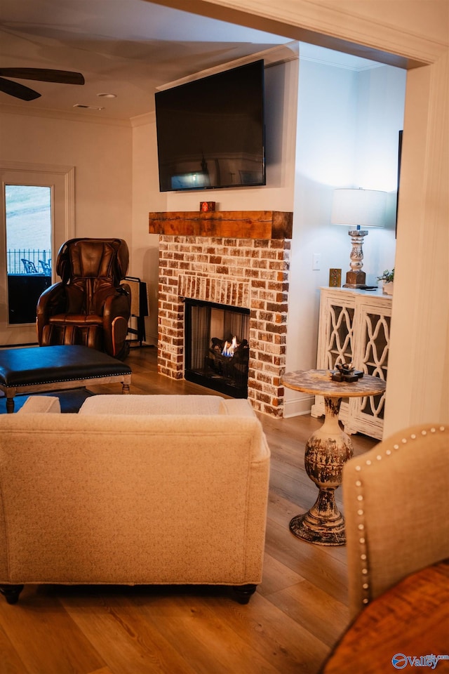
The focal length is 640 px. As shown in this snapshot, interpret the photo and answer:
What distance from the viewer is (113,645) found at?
2.12 meters

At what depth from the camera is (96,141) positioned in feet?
24.7

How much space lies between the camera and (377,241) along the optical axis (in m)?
4.79

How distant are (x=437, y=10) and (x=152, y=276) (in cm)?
513

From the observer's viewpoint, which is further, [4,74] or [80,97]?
[80,97]

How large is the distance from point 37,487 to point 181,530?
521mm

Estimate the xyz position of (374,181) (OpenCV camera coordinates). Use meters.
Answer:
(1.11, -1.16, 4.75)

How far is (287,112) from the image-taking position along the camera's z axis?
457cm

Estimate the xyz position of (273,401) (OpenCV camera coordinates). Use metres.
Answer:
(0.37, 0.48, 4.77)

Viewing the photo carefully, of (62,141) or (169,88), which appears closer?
(169,88)

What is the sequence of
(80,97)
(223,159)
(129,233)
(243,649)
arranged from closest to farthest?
(243,649)
(223,159)
(80,97)
(129,233)

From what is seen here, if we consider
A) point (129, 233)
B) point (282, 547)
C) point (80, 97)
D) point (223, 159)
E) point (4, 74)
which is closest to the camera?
point (282, 547)

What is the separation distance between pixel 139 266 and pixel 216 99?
309 centimetres

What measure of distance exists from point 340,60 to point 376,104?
0.40 m

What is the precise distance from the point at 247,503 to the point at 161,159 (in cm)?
428

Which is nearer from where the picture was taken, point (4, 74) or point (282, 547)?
point (282, 547)

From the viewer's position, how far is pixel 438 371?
10.0 ft

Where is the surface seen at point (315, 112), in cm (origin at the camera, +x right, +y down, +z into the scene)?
(65, -161, 459)

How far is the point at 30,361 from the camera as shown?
171 inches

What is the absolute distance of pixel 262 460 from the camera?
2.23 meters

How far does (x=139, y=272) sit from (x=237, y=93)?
3356 mm

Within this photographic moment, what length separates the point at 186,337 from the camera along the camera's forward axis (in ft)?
19.4

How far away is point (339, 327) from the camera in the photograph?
15.1 ft
